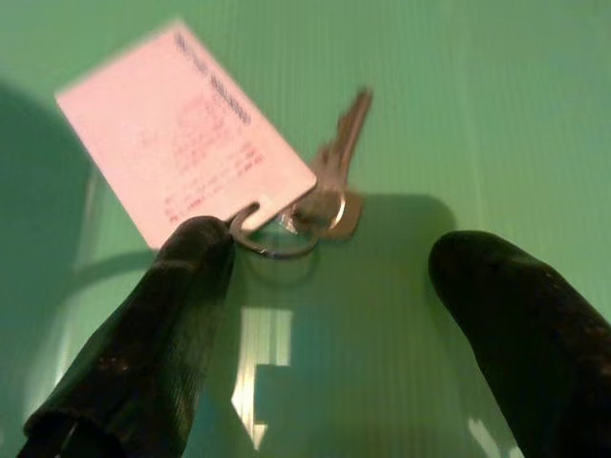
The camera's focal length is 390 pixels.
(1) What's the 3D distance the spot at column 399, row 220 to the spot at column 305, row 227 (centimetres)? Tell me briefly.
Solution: 2.9cm or so.
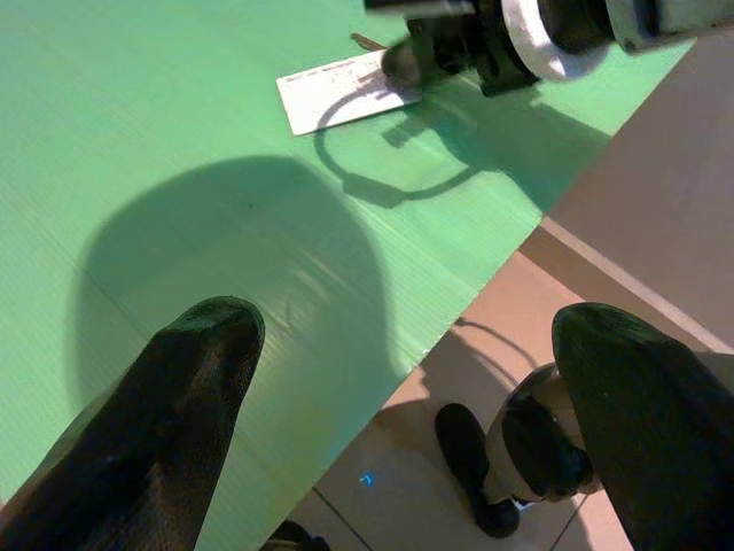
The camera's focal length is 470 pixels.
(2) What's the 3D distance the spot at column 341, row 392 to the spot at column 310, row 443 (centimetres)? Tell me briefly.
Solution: 2.7cm or so.
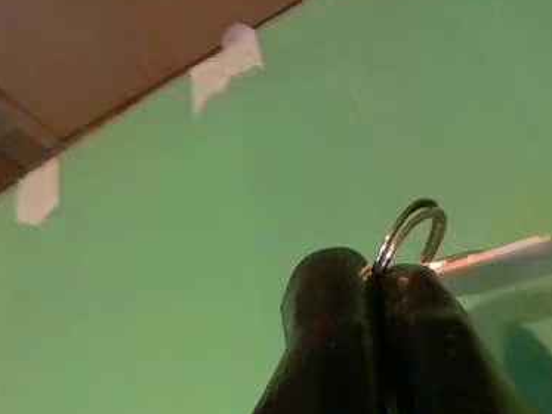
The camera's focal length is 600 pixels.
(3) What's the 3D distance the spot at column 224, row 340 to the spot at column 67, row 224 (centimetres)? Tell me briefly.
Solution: 14.7cm or so.
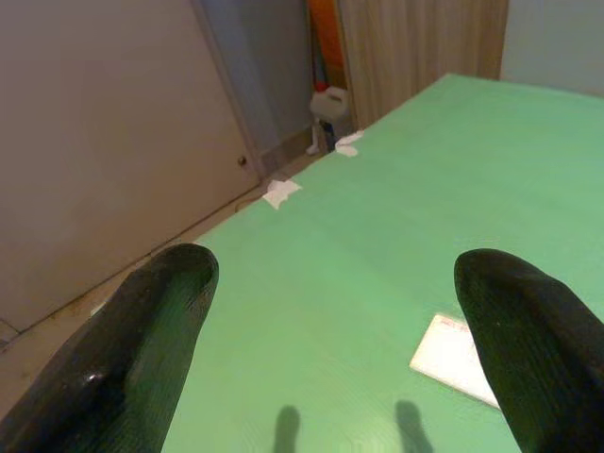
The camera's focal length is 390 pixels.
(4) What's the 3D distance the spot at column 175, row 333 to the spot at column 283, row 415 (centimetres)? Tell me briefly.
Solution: 26.4cm or so.
